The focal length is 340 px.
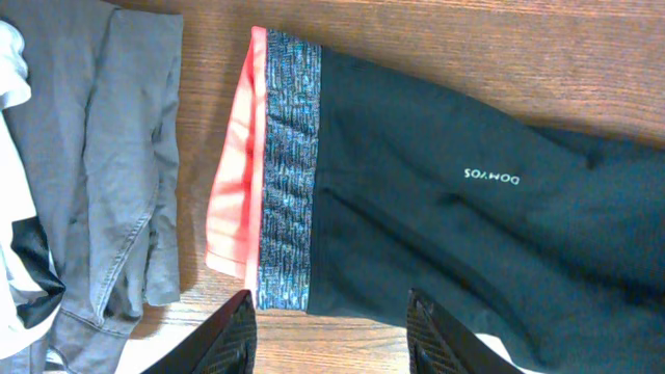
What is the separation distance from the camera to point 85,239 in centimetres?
23.6

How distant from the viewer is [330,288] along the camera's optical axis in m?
0.254

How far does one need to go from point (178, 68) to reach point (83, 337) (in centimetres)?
21.1

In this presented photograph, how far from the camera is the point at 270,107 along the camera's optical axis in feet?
0.774

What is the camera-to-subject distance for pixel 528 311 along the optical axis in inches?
10.33

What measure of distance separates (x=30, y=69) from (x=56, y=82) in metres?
0.018

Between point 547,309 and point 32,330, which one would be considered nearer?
point 32,330

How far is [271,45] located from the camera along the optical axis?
22.8cm

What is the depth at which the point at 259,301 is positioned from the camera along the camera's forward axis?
0.250m

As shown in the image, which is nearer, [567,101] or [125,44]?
[125,44]

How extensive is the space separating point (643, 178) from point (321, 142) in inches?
9.57

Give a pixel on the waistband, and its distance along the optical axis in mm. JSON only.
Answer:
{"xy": [291, 165], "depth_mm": 246}

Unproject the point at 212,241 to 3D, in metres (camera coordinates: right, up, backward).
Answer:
(-0.091, -0.040, -0.253)

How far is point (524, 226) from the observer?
26.1cm

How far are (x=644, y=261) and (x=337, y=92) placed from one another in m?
0.273

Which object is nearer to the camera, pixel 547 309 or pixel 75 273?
pixel 75 273

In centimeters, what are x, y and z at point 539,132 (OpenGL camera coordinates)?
(15.5, 4.2, -25.2)

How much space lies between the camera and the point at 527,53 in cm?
25.8
